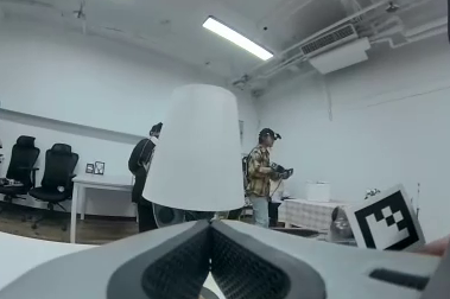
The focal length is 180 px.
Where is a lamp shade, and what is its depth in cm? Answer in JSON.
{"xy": [202, 150], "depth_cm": 22.6}
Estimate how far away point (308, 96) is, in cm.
323.5
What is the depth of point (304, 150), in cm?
314.0
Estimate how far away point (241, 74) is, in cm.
379.5
